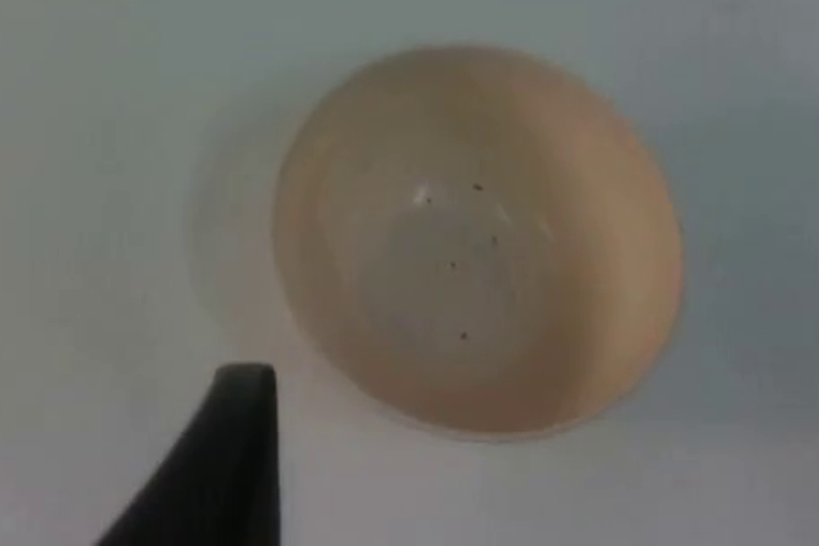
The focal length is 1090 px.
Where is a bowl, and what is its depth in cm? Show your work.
Pixel: (477, 243)
Opposite edges: (330, 93), (627, 390)
Size in pixels = sqrt((627 - 330)^2 + (390 - 93)^2) = 420 px
True size: about 15.6 cm
Depth = focal length * true size / size in pixels = 1090 * 15.6 / 420 = 40.5 cm
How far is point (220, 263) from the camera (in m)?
0.435
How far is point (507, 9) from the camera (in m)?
0.505
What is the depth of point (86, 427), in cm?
40.2
